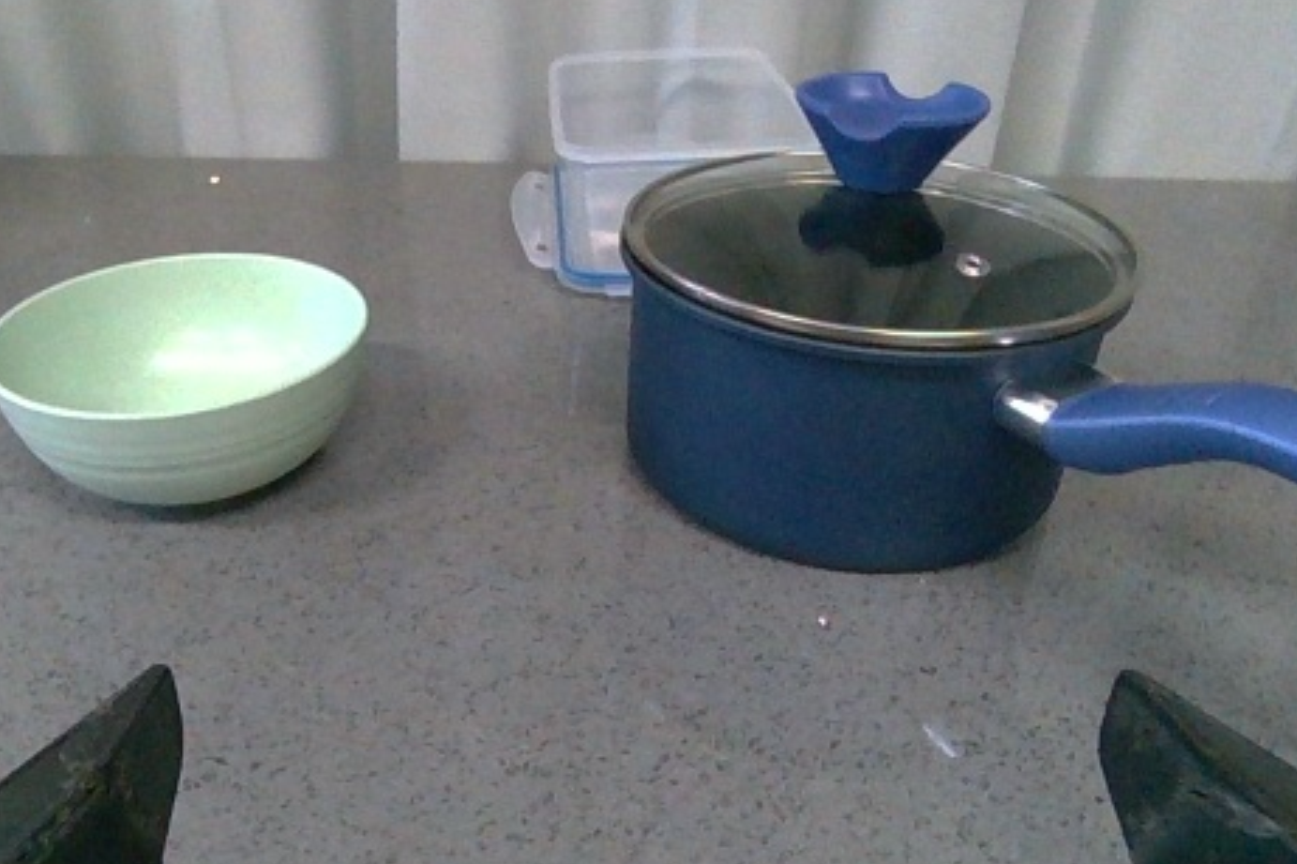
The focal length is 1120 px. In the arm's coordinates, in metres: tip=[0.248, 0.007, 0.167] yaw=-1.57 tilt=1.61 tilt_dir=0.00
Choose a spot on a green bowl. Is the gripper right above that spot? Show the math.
Green bowl: pixel (178, 378)
Going straight down, the gripper lands: below the picture
Error right in the picture ≈ -0.152 m
Error up in the picture ≈ 0.331 m
Picture right, in the arm's axes = (cos(yaw), sin(yaw)) = (cos(-1.57), sin(-1.57)) = (0.001, -1.000)
Picture up, in the arm's axes = (-sin(yaw), cos(yaw)) = (1.000, 0.001)
Move = error right × picture right + error up × picture up = -0.152 × (0.001, -1.000) + 0.331 × (1.000, 0.001) = (0.331, 0.152) m
New position = tip + move = (0.248, 0.007) + (0.331, 0.152) = (0.579, 0.159) m
Length of the move = √(0.331² + 0.152²) = 0.364 m
Lined up (within 0.02 m)? 0.364 ≥ 0.02, so no
